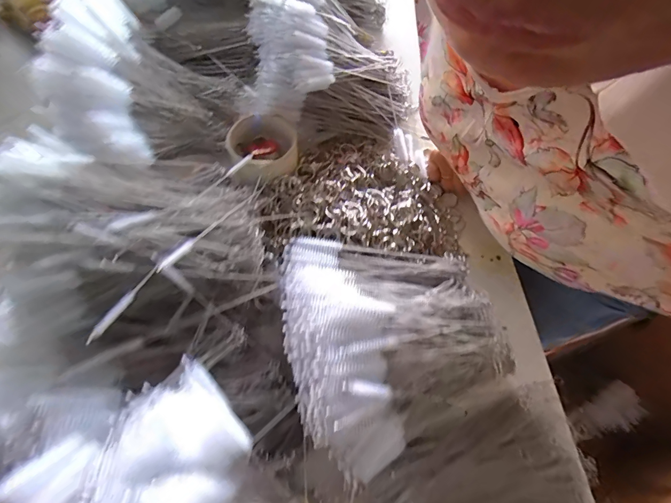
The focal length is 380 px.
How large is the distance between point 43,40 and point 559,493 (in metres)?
0.658

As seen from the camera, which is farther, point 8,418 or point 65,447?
point 8,418

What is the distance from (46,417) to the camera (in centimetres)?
28.0

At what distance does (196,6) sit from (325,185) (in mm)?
421

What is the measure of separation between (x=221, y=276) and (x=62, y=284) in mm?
124

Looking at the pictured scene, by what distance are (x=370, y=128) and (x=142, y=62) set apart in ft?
1.026

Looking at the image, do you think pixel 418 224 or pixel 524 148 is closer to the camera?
pixel 524 148

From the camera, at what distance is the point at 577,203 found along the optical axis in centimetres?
22.7

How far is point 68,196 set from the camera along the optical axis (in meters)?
0.316

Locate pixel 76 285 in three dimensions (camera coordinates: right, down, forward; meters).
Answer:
(-0.207, 0.027, 0.306)

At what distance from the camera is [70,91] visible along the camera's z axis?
388 millimetres

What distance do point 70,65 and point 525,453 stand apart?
1.865 feet

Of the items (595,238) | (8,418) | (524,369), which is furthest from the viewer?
(524,369)

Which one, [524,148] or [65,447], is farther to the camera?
[65,447]

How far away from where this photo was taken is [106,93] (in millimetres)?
408

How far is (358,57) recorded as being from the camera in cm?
51.9

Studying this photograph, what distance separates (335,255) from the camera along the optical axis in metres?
0.418

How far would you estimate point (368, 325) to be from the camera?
32.1cm

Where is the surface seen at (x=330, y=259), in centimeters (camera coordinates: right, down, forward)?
(-0.5, 0.8, 41.1)

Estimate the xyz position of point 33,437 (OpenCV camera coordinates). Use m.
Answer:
(-0.212, 0.131, 0.270)

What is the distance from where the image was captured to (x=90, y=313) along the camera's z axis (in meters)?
0.318

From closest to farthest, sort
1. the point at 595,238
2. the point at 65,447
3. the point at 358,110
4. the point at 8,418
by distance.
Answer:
the point at 595,238 < the point at 65,447 < the point at 8,418 < the point at 358,110

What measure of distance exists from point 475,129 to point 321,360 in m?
0.202
